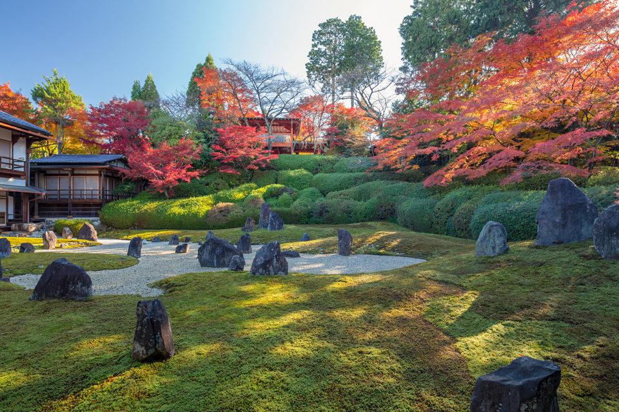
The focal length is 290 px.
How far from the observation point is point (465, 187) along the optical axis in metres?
10.4

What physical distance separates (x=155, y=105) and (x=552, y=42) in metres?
24.2

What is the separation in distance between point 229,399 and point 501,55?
44.3 feet

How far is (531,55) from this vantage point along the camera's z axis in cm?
1014

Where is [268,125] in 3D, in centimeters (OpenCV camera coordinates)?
(-325, -638, 2292)

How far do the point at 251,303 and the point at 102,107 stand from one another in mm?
25574

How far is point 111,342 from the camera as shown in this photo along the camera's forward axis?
2.15m

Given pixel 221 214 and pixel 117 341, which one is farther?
pixel 221 214

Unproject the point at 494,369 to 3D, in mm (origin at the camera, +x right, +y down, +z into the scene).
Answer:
(1234, 1096, 1927)

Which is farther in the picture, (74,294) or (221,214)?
(221,214)

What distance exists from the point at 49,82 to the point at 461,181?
109 ft

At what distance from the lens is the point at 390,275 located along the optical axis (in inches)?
179

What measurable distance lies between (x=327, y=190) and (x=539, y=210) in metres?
13.8

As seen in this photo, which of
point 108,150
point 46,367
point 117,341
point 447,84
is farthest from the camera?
point 108,150

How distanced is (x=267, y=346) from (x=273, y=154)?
64.5 feet

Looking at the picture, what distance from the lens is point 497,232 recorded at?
190 inches

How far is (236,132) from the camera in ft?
61.3

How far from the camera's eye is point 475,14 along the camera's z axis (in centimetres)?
1727

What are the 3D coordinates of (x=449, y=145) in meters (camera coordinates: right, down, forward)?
(5.06, -2.20, 10.40)

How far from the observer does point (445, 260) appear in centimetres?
531

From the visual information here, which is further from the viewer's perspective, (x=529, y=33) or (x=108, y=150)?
(x=108, y=150)

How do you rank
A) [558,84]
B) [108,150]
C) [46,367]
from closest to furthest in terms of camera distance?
1. [46,367]
2. [558,84]
3. [108,150]

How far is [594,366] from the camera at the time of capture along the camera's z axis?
6.34 feet
